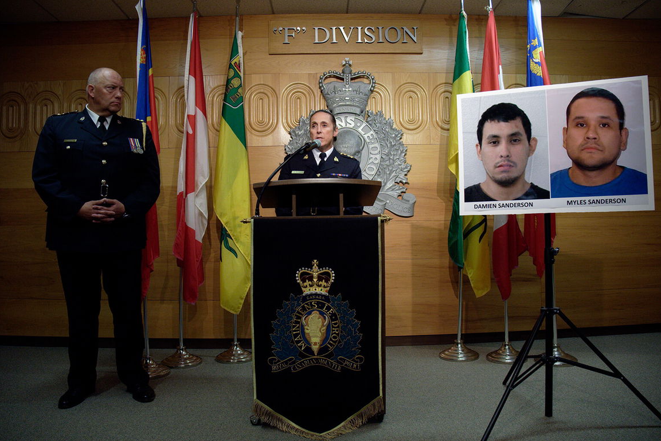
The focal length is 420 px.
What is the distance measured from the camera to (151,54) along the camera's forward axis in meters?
3.47

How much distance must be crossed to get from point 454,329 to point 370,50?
2.39 metres

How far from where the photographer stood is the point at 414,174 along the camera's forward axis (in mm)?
3428

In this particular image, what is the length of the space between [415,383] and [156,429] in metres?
1.40

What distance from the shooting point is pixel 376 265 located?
1.86 meters

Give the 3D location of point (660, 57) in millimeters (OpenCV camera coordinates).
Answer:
(2898, -1436, 3673)

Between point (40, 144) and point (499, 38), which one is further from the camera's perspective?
point (499, 38)

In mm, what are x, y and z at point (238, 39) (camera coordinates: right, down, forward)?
(-690, -1354, 3144)

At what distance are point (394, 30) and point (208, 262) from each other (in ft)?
8.02

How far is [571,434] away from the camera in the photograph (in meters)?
1.77

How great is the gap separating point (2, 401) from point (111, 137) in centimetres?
153

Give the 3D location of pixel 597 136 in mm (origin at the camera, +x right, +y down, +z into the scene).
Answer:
(1094, -345, 1709)

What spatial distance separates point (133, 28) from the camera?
3.52 m

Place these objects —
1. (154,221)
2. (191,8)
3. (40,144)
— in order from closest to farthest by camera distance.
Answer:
(40,144)
(154,221)
(191,8)

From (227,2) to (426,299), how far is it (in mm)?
2835

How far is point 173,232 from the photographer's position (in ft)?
11.2

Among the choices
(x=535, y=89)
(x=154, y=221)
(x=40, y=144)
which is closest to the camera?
(x=535, y=89)

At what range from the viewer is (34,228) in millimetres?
3474

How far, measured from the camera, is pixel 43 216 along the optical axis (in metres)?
3.47

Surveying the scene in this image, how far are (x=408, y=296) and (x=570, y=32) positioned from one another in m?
2.66

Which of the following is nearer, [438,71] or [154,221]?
[154,221]

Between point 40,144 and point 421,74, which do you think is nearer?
point 40,144

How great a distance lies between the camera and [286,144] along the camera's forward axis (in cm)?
340
